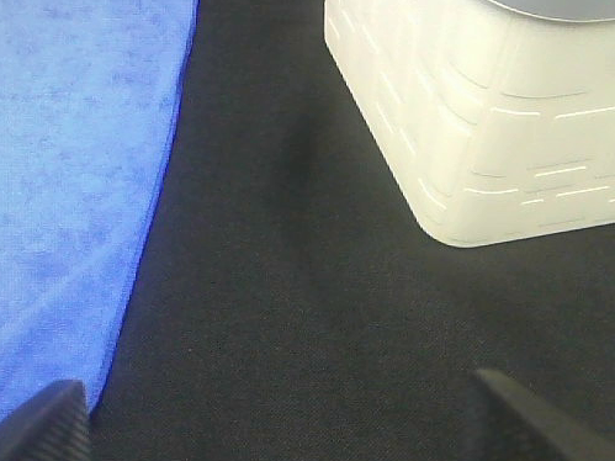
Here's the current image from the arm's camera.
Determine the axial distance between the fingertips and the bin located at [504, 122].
9 in

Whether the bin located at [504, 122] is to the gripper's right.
yep

